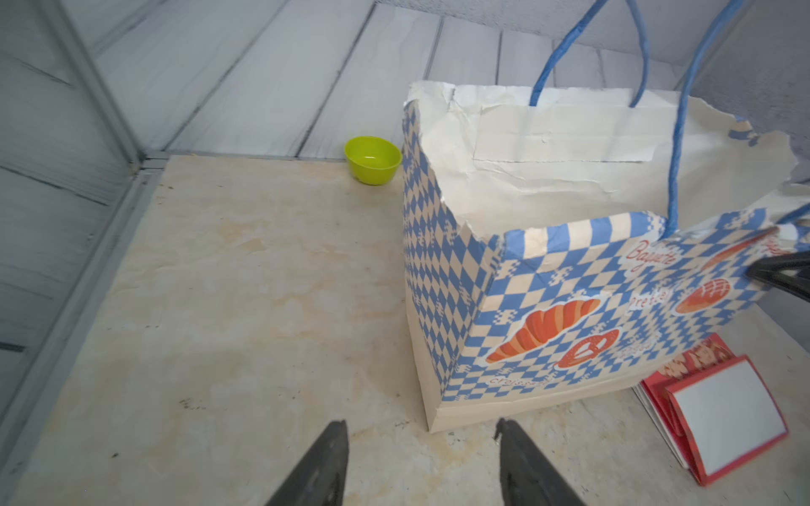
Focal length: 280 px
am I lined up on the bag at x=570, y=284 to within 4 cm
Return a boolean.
False

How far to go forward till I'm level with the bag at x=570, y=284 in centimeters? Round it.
6 cm.

